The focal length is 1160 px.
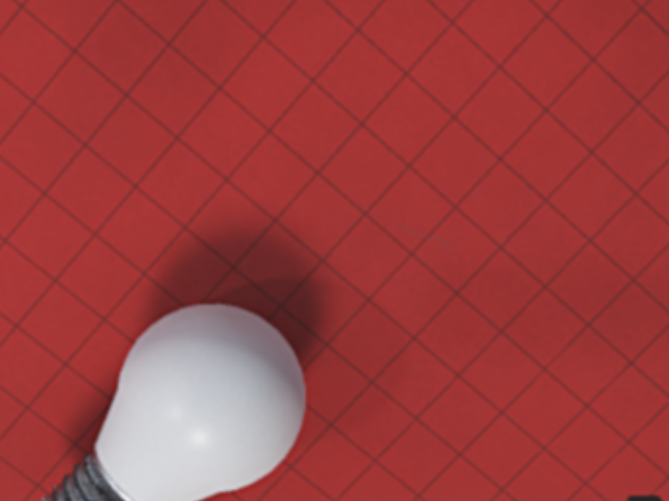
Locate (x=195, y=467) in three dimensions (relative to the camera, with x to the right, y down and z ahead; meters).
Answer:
(-0.018, 0.028, 0.147)

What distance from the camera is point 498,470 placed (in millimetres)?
179

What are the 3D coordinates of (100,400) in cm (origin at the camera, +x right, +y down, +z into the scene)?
(-3.5, 2.2, 16.9)

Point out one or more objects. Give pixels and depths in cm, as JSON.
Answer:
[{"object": "bulb", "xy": [177, 432], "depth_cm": 14.5}]

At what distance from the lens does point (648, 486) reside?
0.182 metres

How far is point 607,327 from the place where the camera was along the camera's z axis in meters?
0.174

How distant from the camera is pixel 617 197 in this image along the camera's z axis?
16.9 centimetres

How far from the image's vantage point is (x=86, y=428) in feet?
0.558

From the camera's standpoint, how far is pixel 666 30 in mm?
164

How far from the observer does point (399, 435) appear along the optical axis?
176 mm

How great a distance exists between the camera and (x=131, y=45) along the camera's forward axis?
15.7 cm
